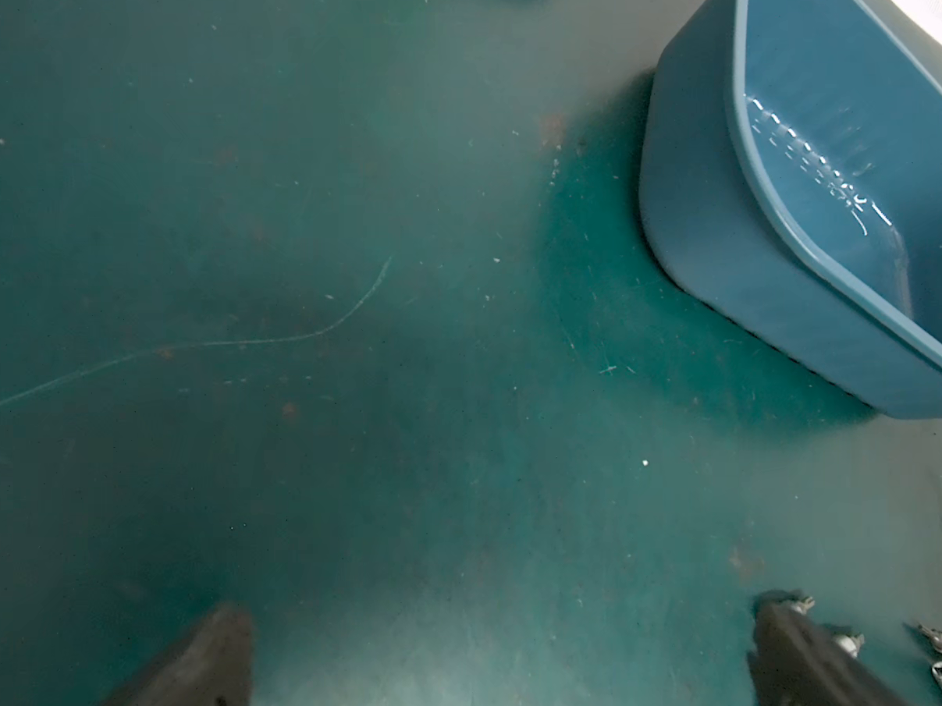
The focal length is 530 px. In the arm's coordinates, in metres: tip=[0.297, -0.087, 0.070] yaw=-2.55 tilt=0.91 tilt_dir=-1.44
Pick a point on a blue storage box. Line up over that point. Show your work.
Blue storage box: pixel (833, 208)
Going straight down, the gripper lands at: (401, 603)
Error right in the image: about 0.247 m
Error up in the image: about 0.183 m
Image right, in the arm's axes = (cos(yaw), sin(yaw)) = (cos(-2.55), sin(-2.55)) = (-0.830, -0.558)
Image up, in the arm's axes = (-sin(yaw), cos(yaw)) = (0.558, -0.830)
Move = error right * image right + error up * image up = 0.247 * (-0.830, -0.558) + 0.183 * (0.558, -0.830) = (-0.103, -0.290) m
Goal = tip + move = (0.297, -0.087) + (-0.103, -0.290) = (0.194, -0.377) m
Length of the move = sqrt((-0.103)^2 + (-0.290)^2) = 0.308 m
Lined up before the move (within 0.02 m)? 0.308 >= 0.02, so no
